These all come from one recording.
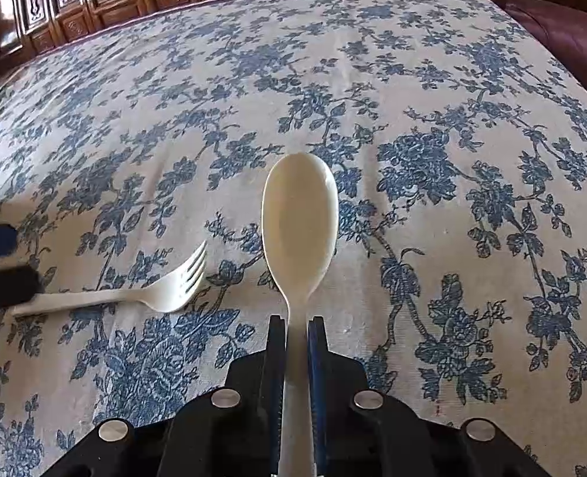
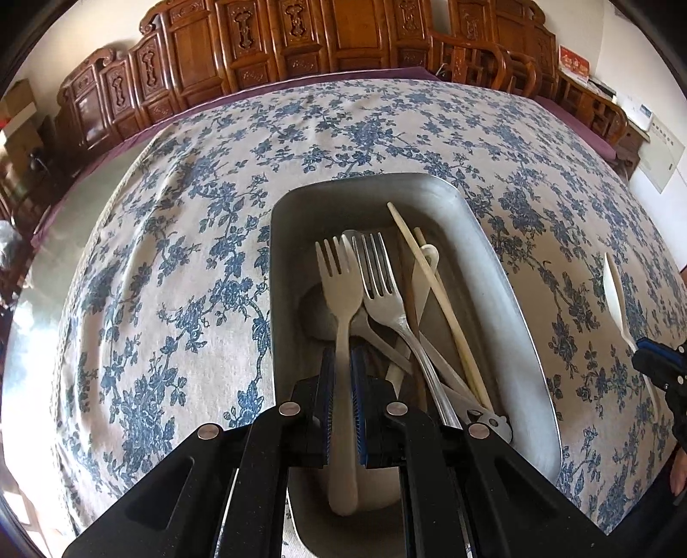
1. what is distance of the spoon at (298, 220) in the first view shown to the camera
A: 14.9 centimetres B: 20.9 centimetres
A
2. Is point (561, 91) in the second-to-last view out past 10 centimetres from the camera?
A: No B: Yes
B
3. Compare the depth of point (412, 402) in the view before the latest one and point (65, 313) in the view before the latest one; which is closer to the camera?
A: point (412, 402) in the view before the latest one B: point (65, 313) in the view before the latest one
A
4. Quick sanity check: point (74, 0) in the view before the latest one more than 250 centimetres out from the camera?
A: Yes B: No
B
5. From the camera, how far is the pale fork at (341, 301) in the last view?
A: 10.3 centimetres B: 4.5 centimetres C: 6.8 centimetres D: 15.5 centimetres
D
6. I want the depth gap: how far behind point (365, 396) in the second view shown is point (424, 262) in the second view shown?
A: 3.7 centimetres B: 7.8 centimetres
B
